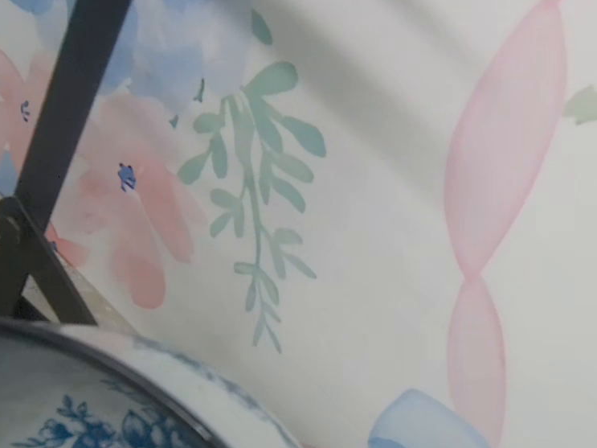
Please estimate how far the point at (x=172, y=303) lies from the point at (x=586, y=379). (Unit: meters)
0.205

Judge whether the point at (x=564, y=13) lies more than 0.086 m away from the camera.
yes

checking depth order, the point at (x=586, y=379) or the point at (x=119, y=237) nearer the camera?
point at (x=586, y=379)

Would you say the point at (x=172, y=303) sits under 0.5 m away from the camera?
yes

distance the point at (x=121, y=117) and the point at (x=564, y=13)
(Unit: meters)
0.201

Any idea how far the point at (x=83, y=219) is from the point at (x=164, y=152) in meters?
0.066

